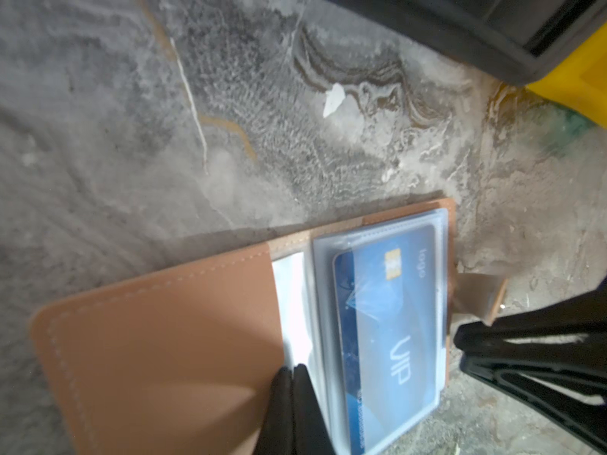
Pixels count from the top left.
**Between the tan cover at (x=155, y=355) and the blue credit card at (x=389, y=334), which is at greater depth? Reply in plain English.**
Probably the blue credit card.

**How far from the camera would you say the point at (x=23, y=309) is? Reply in plain English.**
The camera is 5.8 cm from the point at (x=23, y=309).

**At what distance from the camera does the point at (x=361, y=115) appear? Reply in plain English.**
10.3 cm, roughly.

**The point at (x=172, y=205): less than 20 cm from camera?**
yep

